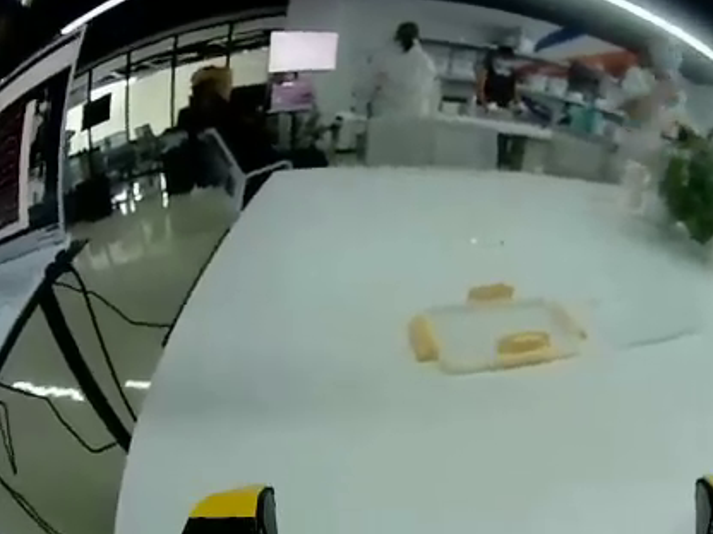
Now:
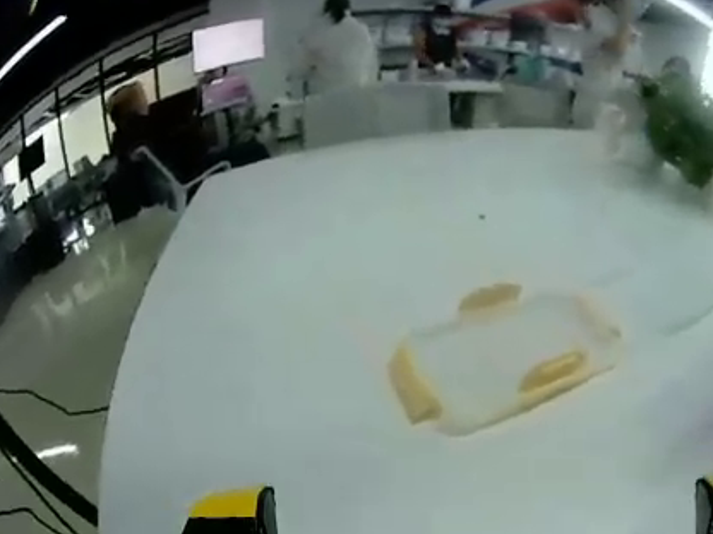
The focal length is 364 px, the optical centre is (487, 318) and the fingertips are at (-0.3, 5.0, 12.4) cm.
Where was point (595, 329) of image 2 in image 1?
[567, 327]
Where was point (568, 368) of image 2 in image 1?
[534, 344]
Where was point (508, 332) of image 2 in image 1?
[500, 319]
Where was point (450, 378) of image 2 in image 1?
[451, 339]
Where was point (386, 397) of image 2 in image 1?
[401, 343]
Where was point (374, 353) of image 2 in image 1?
[396, 316]
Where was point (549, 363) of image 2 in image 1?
[518, 335]
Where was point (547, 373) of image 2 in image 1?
[517, 343]
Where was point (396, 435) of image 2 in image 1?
[403, 368]
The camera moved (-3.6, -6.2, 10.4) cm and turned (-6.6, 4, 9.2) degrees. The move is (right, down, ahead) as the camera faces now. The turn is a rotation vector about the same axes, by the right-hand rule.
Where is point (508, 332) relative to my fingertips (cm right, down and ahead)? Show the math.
Match in image 1: (500, 319)
Lens distortion: small
Without the rotation = (500, 319) rotated by (6.6, -4, -9.2) degrees = (471, 277)
Parallax in y = 277 - 332 = -55 px
Pixels from centre = 277 - 318 = -41 px
Depth = (focal length · move down - pixels from centre · move ahead) / parallax = (364 · (-6.2) - (-41) · 10.4) / (-55) = (-2256.8 - (-426.4)) / (-55) = -1830.4 / (-55) = 33.3 cm
Right of the camera = (x - centre x) · depth / focal length = (508 - 487) · 33.3 / 364 = 1.9 cm
Down from the camera = (y - centre y) · depth / focal length = (332 - 318) · 33.3 / 364 = 1.3 cm
From the fingertips = (right, down, depth) - fingertips = (1.9, 1.3, 33.3) - (-0.3, 5.0, 12.4) = (2.2, -3.7, 20.9) cm
Between the fingers? no
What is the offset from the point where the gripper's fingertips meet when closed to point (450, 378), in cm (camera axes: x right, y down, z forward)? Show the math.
Match in image 1: (451, 339)
Lens distortion: small
Without the rotation = (451, 339) rotated by (6.6, -4, -9.2) degrees = (426, 305)
Parallax in y = 305 - 378 = -73 px
Pixels from centre = 305 - 318 = -13 px
Depth = (focal length · move down - pixels from centre · move ahead) / parallax = (364 · (-6.2) - (-13) · 10.4) / (-73) = (-2256.8 - (-135.2)) / (-73) = -2121.6 / (-73) = 29.1 cm
Right of the camera = (x - centre x) · depth / focal length = (450 - 487) · 29.1 / 364 = -3.0 cm
Down from the camera = (y - centre y) · depth / focal length = (378 - 318) · 29.1 / 364 = 4.8 cm
From the fingertips = (right, down, depth) - fingertips = (-3.0, 4.8, 29.1) - (-0.3, 5.0, 12.4) = (-2.7, -0.2, 16.7) cm
Between the fingers? no
